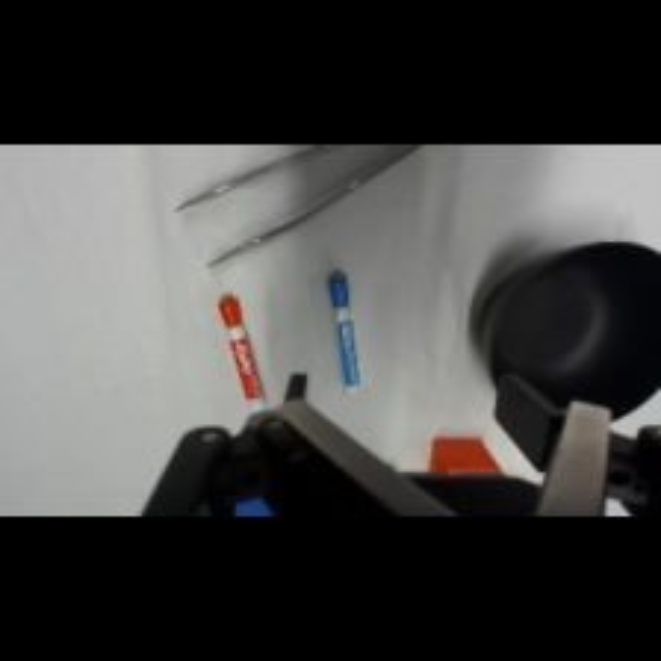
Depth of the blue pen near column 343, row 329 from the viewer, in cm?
35.1 centimeters
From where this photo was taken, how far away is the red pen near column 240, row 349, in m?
0.357 meters
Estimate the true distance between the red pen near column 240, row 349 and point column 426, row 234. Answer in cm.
21.3 centimeters
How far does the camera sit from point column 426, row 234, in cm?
33.9 centimeters
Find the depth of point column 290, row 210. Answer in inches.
12.8 inches
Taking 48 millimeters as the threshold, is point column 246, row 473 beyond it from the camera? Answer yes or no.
yes
